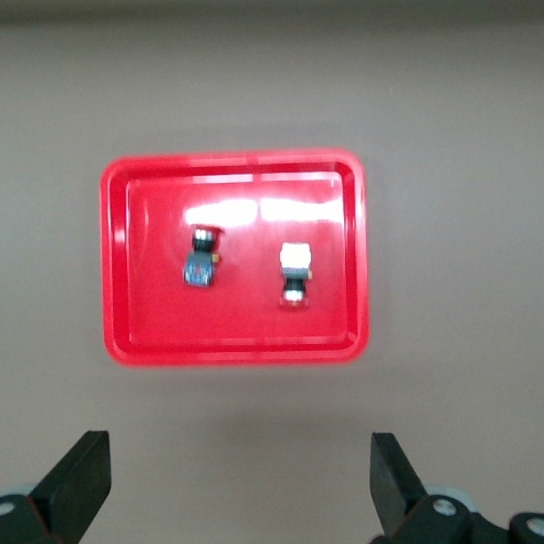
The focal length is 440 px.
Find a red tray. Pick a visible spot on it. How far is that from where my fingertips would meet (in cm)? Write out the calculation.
Where the fingertips would meet: pixel (242, 442), depth ≈ 16.4 cm
Red tray: pixel (295, 196), depth ≈ 57.2 cm
Ahead = object depth - fingertip depth = 57.2 - 16.4 = 40.8 cm
Right of the fingertips ≈ 4.3 cm
Down from the fingertips ≈ -16.4 cm
Straight-line distance = √(ahead² + right² + down²) = √(40.8² + 4.3² + (-16.4)²) = 44.2 cm
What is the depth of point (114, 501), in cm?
58.2
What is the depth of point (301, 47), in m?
0.571
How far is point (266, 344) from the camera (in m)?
0.571
